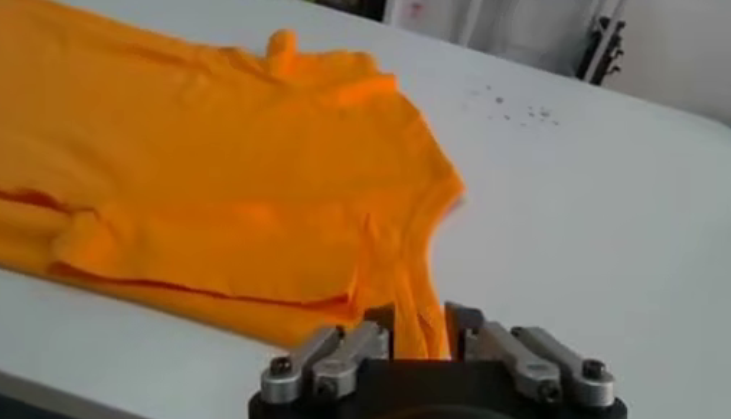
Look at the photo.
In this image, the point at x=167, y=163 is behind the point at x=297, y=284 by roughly 3 in.
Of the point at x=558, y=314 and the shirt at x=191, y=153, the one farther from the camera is the shirt at x=191, y=153.
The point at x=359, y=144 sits 16 in from the camera.
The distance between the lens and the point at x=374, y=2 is 65 in.
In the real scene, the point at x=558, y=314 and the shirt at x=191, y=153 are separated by 11 in, point to point.
